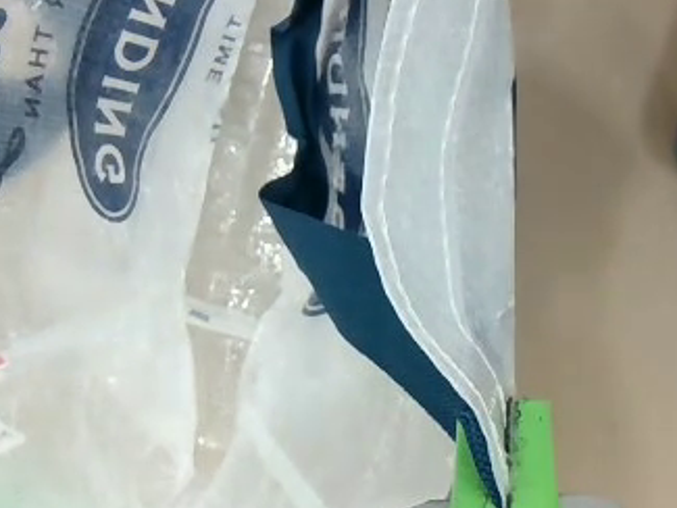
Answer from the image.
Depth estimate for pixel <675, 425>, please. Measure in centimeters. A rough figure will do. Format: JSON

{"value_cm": 37}

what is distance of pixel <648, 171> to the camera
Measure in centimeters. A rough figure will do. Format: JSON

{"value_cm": 34}

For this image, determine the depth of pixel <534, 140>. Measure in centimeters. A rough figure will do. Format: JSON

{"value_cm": 35}

